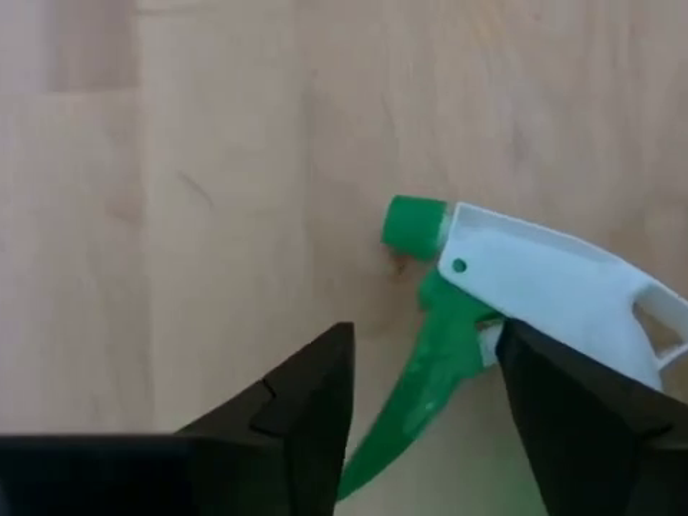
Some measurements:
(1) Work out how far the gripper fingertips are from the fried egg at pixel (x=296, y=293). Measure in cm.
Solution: This photo doesn't show any fried egg.
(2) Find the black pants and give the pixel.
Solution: I can't see the black pants here.
